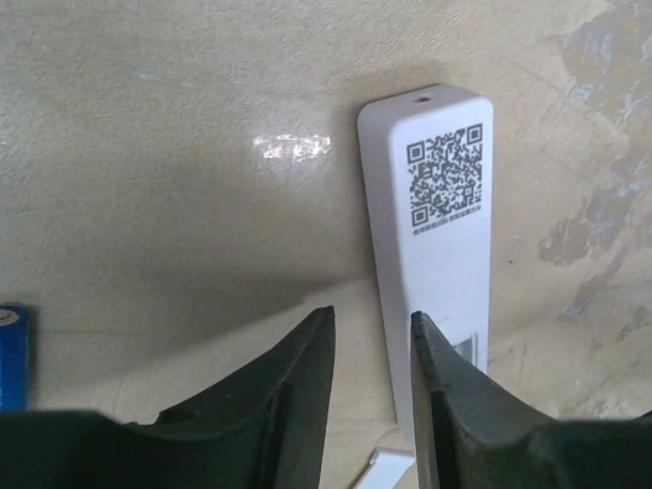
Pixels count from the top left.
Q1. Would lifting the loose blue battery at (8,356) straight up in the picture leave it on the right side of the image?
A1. no

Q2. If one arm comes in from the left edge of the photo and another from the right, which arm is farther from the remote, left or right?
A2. left

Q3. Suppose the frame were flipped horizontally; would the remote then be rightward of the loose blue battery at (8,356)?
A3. no

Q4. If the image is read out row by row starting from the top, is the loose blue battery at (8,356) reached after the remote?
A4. yes

